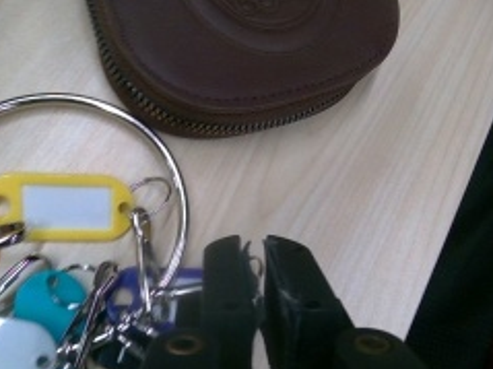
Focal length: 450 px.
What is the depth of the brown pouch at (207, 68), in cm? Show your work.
Real size ≈ 9.2 cm
Edge pixels: (104, 68), (372, 68)
Size in pixels = 372 - 104 = 268 px
Depth = focal length · real size / size in pixels = 450 · 9.2 / 268 = 15.4 cm
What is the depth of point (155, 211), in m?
0.157
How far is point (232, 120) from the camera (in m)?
0.146
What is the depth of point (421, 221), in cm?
18.1
